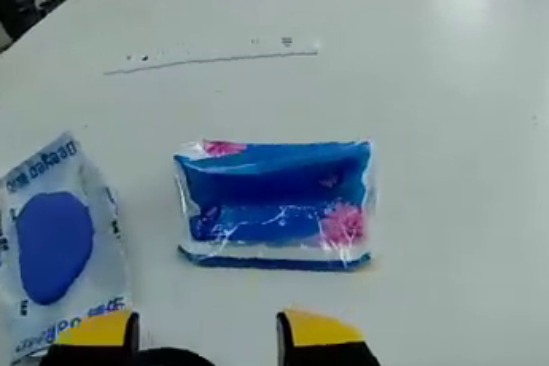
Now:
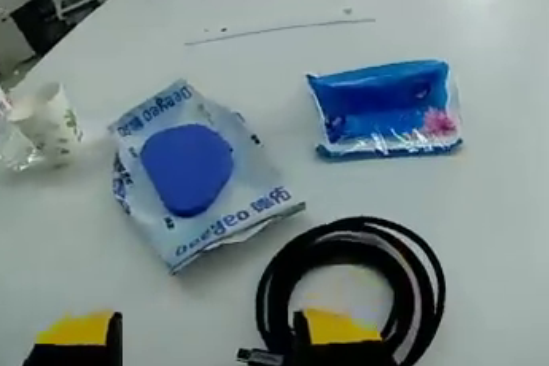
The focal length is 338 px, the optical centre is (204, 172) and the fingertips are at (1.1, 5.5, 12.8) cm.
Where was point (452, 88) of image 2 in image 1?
[371, 181]
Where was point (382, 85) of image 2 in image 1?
[275, 171]
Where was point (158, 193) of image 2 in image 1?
[20, 271]
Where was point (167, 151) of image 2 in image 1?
[38, 222]
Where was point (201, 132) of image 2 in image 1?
[71, 205]
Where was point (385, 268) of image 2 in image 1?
out of view
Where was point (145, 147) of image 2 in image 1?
[23, 211]
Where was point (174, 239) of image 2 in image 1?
[22, 329]
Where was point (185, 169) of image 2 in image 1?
[46, 248]
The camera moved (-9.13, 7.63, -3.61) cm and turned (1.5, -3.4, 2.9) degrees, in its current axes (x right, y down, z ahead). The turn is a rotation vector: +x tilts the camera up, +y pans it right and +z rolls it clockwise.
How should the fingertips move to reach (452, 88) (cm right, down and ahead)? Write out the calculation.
In image 1: (371, 181)
Lens distortion: too large to triangulate
Depth ≈ 22.9 cm
Right of the camera ≈ 21.6 cm
Down from the camera ≈ -7.3 cm
From the fingertips = (right, down, depth) - fingertips = (21.6, -7.3, 22.9) - (1.1, 5.5, 12.8) = (20.5, -12.8, 10.1) cm
Between the fingers? no
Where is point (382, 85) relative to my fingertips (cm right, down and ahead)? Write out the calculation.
In image 1: (275, 171)
Lens distortion: too large to triangulate
Depth ≈ 24.6 cm
Right of the camera ≈ 14.8 cm
Down from the camera ≈ -7.2 cm
From the fingertips = (right, down, depth) - fingertips = (14.8, -7.2, 24.6) - (1.1, 5.5, 12.8) = (13.7, -12.7, 11.8) cm
Between the fingers? no
